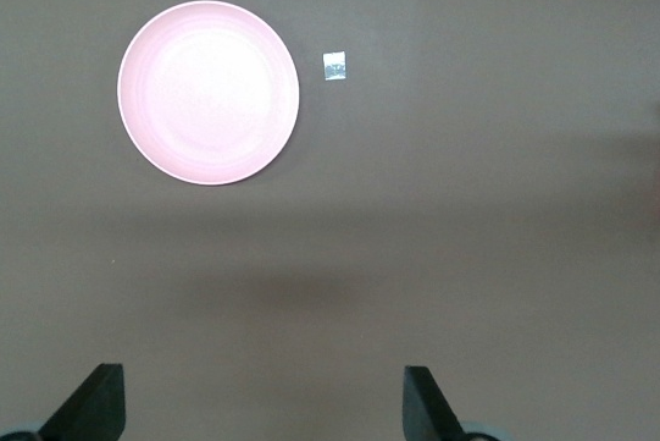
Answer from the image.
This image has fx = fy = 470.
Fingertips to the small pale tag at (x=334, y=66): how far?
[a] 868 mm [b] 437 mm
[b]
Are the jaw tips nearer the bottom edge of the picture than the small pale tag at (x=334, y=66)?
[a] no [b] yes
[b]
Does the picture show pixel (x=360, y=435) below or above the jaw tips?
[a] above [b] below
[b]
